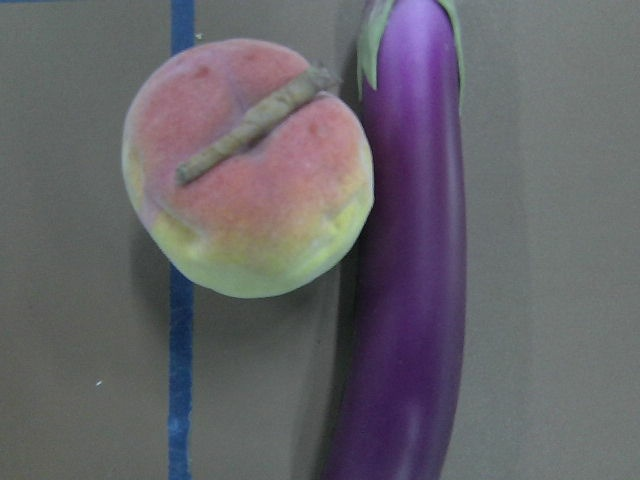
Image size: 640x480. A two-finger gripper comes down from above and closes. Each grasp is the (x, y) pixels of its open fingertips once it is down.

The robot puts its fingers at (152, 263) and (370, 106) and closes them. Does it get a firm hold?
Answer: Yes

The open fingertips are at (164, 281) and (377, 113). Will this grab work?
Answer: Yes

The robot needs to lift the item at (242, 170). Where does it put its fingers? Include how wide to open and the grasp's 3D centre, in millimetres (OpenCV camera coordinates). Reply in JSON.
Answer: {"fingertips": [[154, 267], [351, 79]], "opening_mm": 90, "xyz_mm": [-22, -23, 153]}

